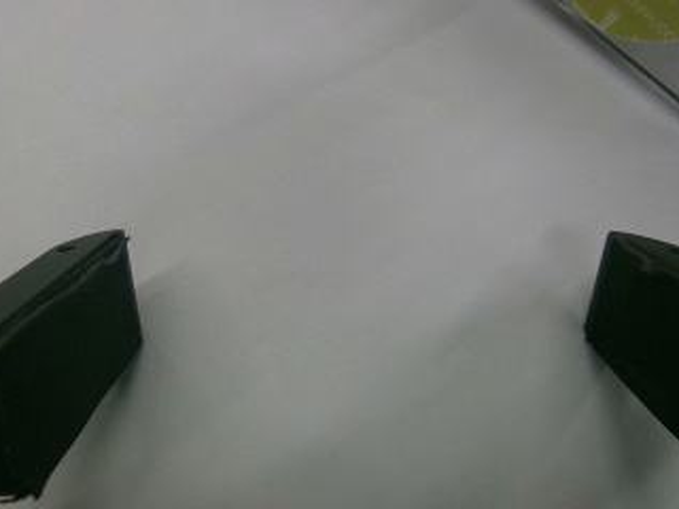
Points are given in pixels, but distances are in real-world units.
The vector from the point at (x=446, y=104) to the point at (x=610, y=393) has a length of 8 centimeters.
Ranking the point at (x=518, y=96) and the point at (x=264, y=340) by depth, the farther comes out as the point at (x=518, y=96).
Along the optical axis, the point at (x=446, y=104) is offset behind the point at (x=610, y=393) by 3 centimeters.
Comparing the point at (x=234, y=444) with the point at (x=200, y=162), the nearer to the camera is the point at (x=234, y=444).
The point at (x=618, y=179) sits 11 centimeters from the camera.
